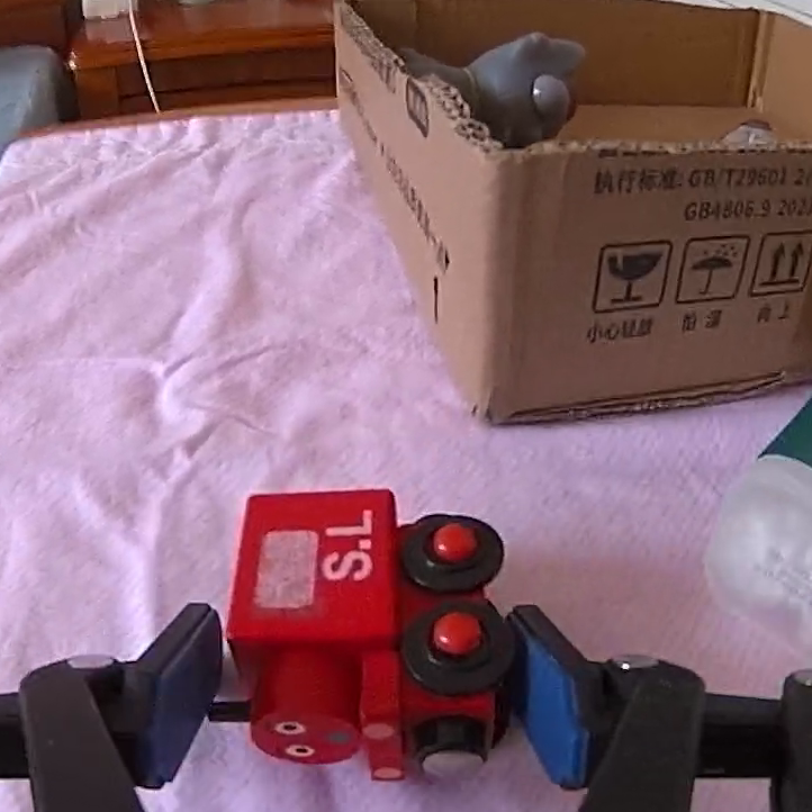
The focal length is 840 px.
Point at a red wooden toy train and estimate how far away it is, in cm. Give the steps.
Position in the image: (368, 635)
Edges: (226, 635), (512, 635)
Size in pixels = 512 − 226 = 286 px
Physical size ≈ 4.6 cm
Distance from the camera = focal length × physical size ÷ size in pixels = 840 × 4.6 ÷ 286 = 13.5 cm
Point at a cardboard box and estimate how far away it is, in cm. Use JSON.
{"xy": [630, 260], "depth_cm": 19.2}
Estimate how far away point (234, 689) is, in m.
0.137
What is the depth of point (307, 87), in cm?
89.2
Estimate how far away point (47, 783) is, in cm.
7.1
